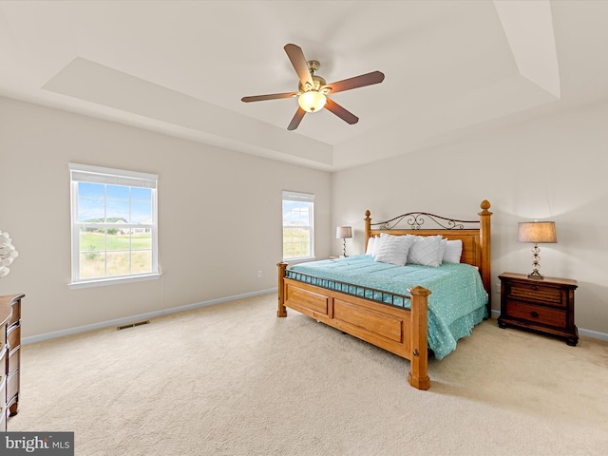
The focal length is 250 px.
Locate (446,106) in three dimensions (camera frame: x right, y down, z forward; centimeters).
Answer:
(198, -168, 353)

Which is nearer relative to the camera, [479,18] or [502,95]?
[479,18]

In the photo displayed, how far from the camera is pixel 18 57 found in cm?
215

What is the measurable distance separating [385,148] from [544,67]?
88.8 inches

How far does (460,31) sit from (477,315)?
120 inches

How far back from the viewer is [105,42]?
2.29 metres

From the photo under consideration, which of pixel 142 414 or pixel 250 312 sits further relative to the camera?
pixel 250 312

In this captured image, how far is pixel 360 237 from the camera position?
5.36 m

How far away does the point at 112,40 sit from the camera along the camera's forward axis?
7.43ft

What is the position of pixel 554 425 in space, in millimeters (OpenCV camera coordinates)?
(1571, 1237, 1599)

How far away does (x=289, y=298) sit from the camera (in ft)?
11.4

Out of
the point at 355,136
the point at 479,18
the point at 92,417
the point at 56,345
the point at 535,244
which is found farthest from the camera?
the point at 355,136

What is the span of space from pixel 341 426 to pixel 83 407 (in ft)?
5.88

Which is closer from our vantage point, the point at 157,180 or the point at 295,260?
the point at 157,180

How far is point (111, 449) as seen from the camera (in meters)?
1.44

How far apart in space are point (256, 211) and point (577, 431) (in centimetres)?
428

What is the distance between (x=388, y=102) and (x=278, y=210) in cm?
261

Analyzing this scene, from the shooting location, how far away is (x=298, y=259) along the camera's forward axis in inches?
209

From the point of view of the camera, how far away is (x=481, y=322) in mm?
3273

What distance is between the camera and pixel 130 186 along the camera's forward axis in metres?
3.42

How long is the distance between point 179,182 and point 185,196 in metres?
0.21

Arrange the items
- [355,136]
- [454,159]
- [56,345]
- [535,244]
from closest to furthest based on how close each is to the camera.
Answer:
[56,345] < [535,244] < [454,159] < [355,136]

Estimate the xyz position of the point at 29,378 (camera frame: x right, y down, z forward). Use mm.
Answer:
(-2258, 1241, 2100)
